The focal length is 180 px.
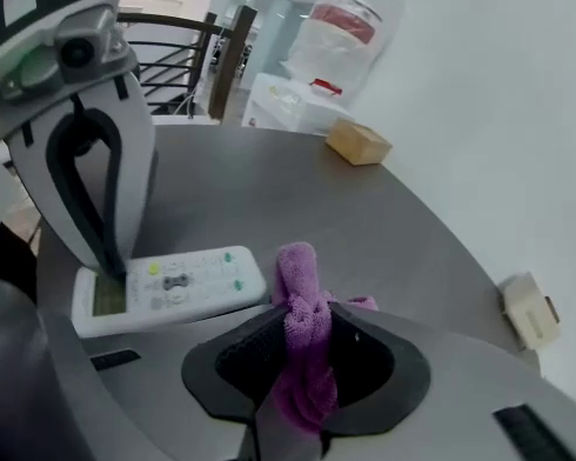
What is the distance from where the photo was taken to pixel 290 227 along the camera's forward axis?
0.208m

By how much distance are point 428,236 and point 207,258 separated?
449 mm

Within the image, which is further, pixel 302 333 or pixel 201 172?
pixel 201 172

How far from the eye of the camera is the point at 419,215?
402mm

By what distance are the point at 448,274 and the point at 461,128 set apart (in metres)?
0.442

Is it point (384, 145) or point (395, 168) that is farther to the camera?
point (395, 168)

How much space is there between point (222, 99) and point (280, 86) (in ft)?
4.950

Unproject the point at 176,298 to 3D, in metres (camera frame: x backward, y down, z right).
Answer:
(-0.103, 0.044, -0.071)

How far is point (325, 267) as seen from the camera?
0.188 meters

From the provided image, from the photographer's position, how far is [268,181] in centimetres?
24.9

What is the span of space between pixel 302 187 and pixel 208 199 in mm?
143

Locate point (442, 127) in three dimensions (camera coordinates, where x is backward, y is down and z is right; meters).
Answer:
(-0.375, -0.314, 0.472)

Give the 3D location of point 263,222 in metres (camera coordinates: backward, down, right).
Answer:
(-0.197, -0.008, -0.027)

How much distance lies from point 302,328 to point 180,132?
33.0cm

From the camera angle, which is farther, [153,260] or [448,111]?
[448,111]

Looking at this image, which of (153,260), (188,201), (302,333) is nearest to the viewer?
(302,333)

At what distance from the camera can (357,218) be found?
0.277 m

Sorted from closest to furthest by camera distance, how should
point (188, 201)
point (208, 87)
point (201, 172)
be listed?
1. point (188, 201)
2. point (201, 172)
3. point (208, 87)

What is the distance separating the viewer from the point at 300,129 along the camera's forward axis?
1.514ft

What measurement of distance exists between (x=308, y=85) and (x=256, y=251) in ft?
1.839

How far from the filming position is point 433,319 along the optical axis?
18.9 cm

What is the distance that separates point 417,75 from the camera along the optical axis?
1.181 feet

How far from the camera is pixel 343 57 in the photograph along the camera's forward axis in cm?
36.4
